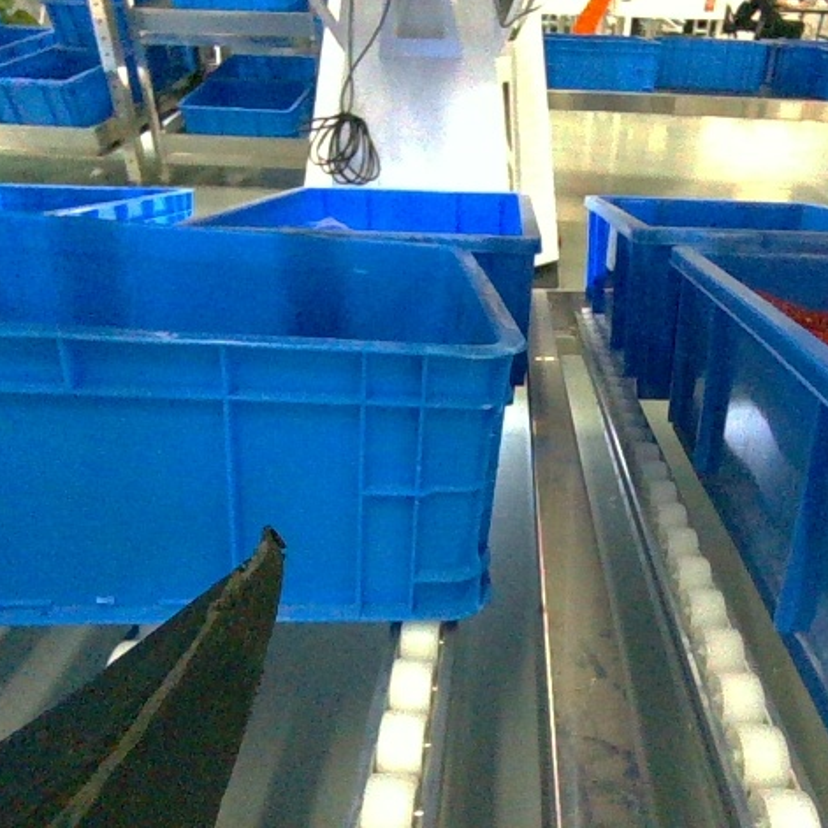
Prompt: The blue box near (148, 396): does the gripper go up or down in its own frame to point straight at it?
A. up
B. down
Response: B

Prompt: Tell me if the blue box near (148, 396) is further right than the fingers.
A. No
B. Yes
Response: A

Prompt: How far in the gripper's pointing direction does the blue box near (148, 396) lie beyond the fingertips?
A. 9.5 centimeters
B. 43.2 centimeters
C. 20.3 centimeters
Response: C

